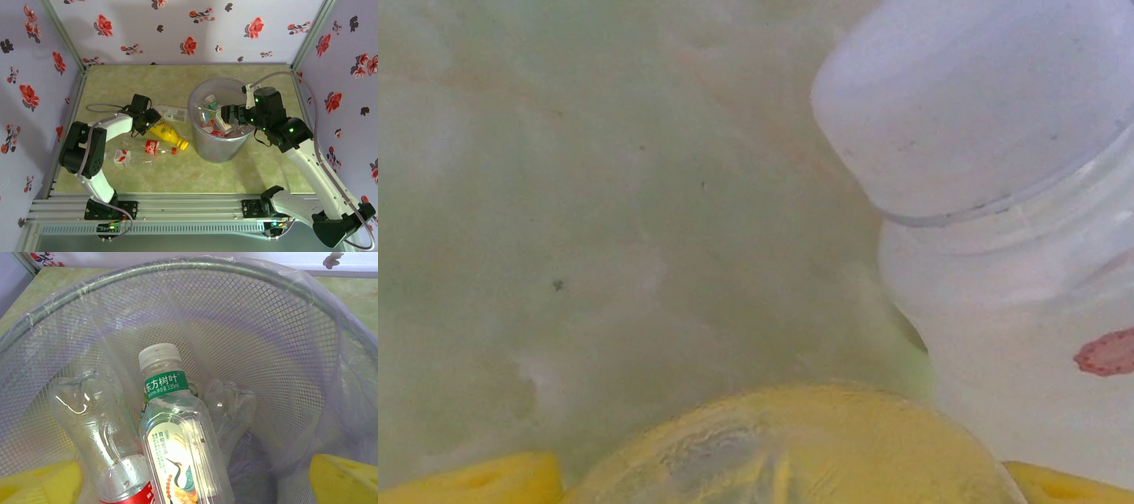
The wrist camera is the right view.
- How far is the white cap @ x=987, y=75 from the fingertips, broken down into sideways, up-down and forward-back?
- right by 2.4 centimeters, up by 5.8 centimeters, back by 0.0 centimeters
